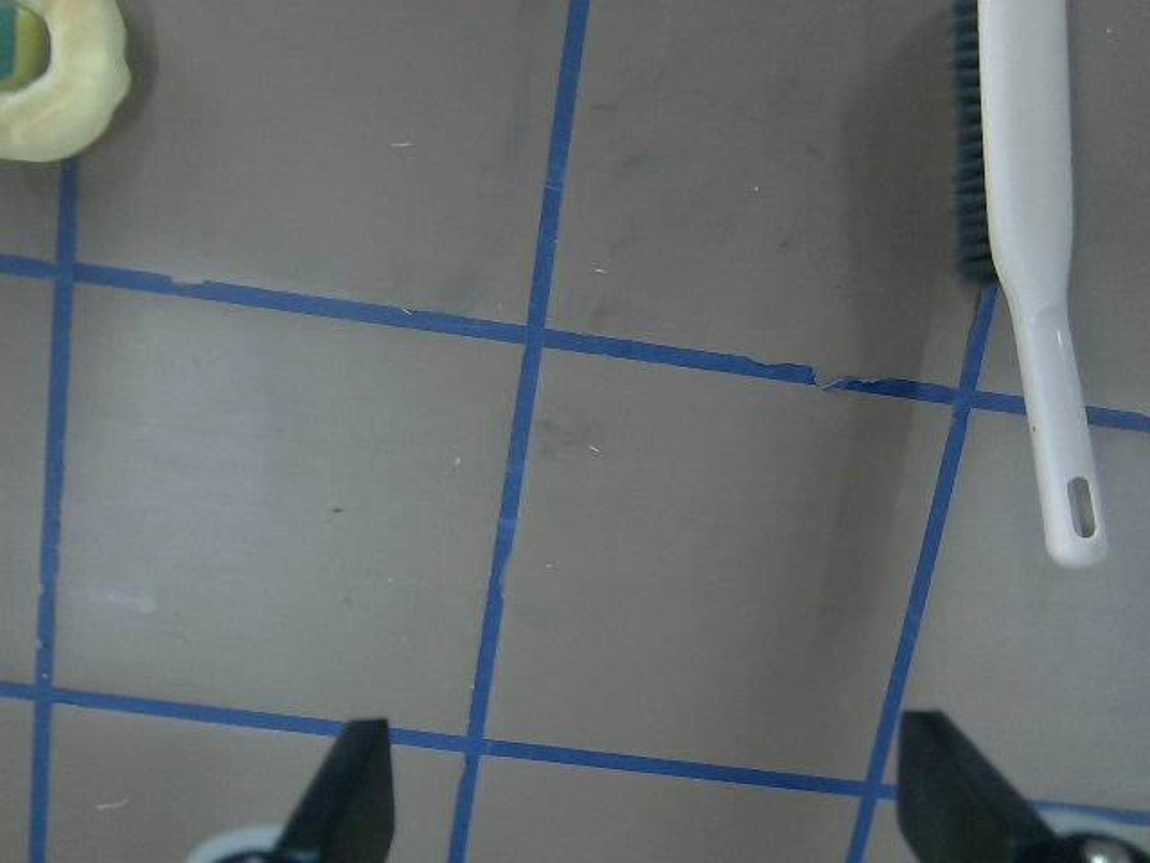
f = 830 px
Q1. Work out how long the handle at x=1055, y=412 is.
A: 18.5 centimeters
B: 12.1 centimeters
A1. B: 12.1 centimeters

